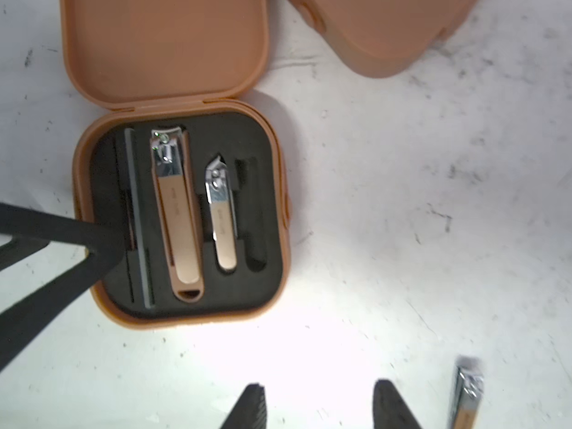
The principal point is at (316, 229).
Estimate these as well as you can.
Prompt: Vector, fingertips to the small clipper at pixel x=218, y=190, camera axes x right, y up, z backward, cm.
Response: (-5.2, 6.7, -7.0)

